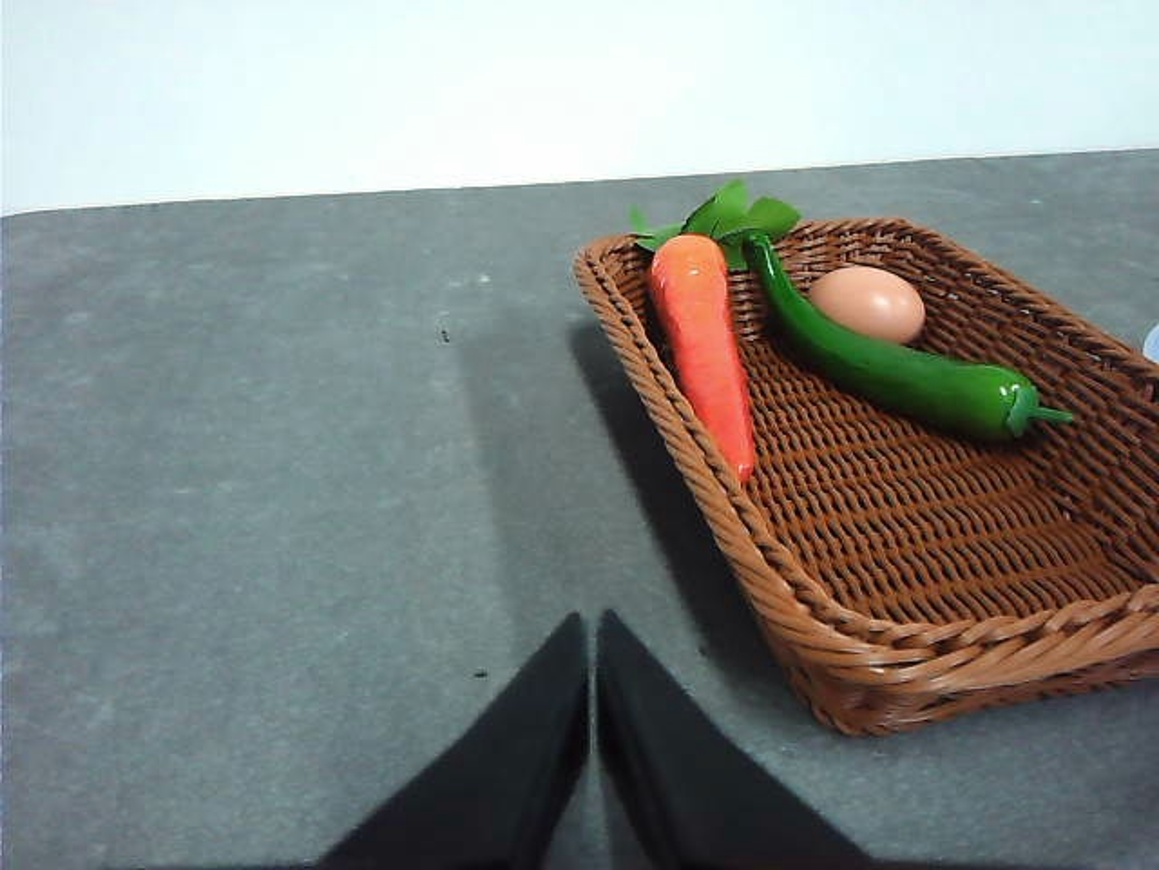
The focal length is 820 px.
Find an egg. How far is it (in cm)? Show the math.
Pixel: (868, 301)
Edges: (815, 283), (923, 319)
Span in the image = sqrt((923 - 815)^2 + (319 - 283)^2) = 114 px
Physical span ≈ 5.6 cm
Distance = focal length * physical span / span in the image = 820 * 5.6 / 114 = 40.3 cm
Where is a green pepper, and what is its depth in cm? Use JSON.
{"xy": [888, 372], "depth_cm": 37.2}
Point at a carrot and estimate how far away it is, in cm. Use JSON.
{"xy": [707, 347], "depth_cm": 35.9}
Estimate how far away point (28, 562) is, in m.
0.314
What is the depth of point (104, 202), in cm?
67.0
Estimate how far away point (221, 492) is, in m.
0.351
